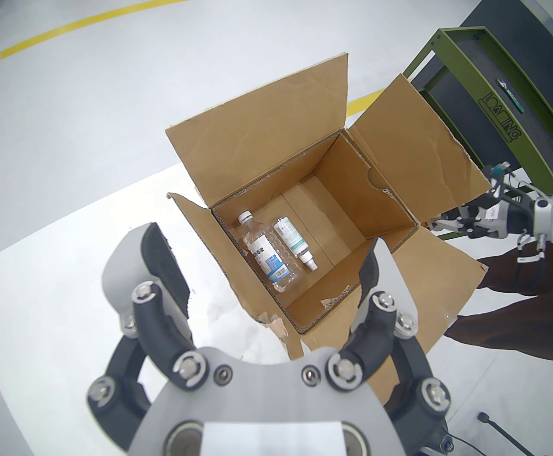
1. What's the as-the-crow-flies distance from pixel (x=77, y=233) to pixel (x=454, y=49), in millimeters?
~1118 millimeters
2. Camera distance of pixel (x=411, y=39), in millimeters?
~1921 millimeters
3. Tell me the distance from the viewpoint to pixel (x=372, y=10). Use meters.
~1.919 meters
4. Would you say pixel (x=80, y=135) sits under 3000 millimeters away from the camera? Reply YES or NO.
YES
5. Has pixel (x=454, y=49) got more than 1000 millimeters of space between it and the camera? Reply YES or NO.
NO
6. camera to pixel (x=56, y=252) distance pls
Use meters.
~0.394 meters
